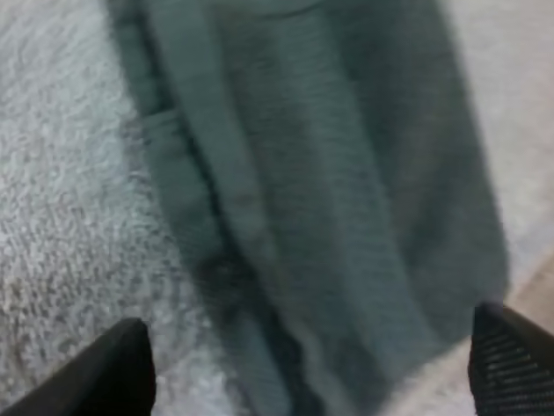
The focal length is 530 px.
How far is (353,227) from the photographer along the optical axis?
155 millimetres

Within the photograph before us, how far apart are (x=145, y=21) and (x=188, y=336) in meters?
0.082

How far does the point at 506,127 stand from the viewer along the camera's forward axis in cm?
32.4

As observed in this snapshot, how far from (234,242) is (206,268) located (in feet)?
0.034

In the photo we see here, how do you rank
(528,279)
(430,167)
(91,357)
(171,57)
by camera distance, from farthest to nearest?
1. (528,279)
2. (430,167)
3. (171,57)
4. (91,357)

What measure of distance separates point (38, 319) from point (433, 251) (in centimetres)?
12.3

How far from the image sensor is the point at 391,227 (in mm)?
162

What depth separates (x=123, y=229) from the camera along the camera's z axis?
0.177 m

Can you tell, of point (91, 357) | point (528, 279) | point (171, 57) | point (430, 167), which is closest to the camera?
point (91, 357)

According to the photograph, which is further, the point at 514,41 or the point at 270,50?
the point at 514,41

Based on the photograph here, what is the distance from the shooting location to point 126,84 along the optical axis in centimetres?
17.3

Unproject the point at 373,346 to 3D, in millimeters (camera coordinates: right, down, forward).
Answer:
(28, 41, 156)

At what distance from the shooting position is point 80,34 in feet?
0.579

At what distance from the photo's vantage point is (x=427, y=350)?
0.168m

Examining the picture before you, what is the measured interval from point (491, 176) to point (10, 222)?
20.1 centimetres

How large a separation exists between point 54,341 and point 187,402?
58 millimetres

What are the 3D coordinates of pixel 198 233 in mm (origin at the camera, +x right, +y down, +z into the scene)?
(-19, 6, 127)

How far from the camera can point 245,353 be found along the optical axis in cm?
13.2

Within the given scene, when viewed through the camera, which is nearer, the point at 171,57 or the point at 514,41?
the point at 171,57

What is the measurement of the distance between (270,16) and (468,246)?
0.103 meters

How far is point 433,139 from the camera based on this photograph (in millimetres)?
181

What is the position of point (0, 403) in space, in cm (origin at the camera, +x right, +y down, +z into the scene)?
(-7.6, 5.4, 15.0)
